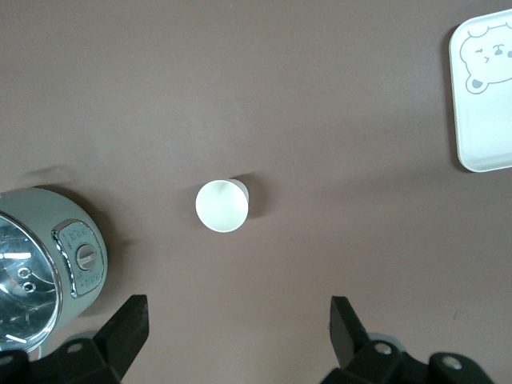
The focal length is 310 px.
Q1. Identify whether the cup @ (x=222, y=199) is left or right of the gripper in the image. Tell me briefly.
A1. Confirmed: left.

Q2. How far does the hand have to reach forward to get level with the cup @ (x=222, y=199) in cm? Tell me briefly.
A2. About 28.8 cm.

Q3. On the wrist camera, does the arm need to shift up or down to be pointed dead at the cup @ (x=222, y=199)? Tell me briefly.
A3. Camera frame says up.

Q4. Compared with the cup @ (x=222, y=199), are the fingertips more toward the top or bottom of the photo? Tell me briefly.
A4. The fingertips are nearer the bottom of the photo than the cup @ (x=222, y=199).

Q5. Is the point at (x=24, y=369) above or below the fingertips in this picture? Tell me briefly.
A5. The point at (x=24, y=369) appears below the fingertips in the picture.

